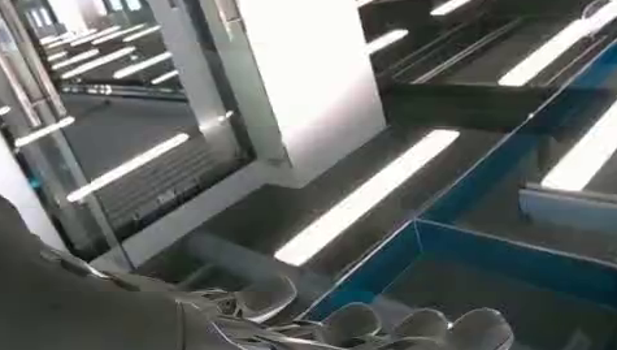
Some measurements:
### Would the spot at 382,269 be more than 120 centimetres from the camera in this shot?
yes

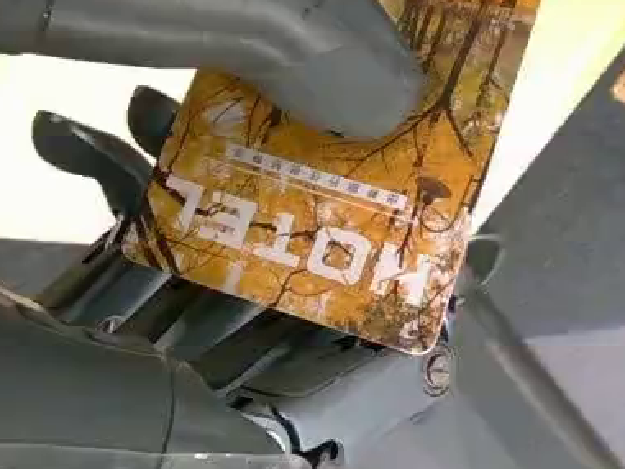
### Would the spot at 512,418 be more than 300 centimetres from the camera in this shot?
no

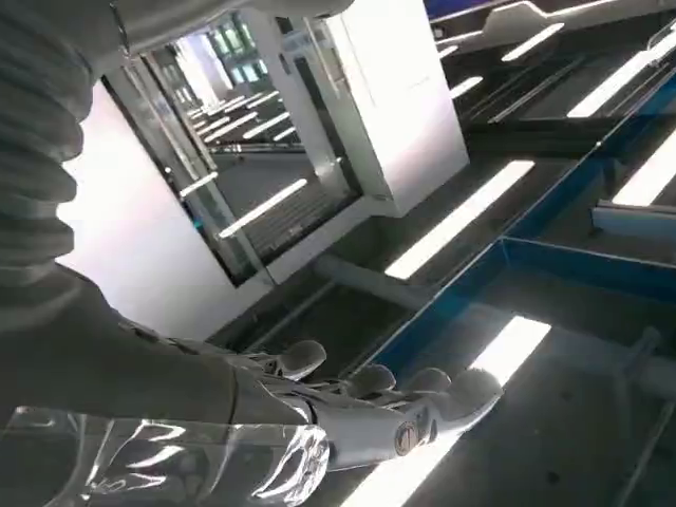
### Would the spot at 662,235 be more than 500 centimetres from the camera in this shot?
no

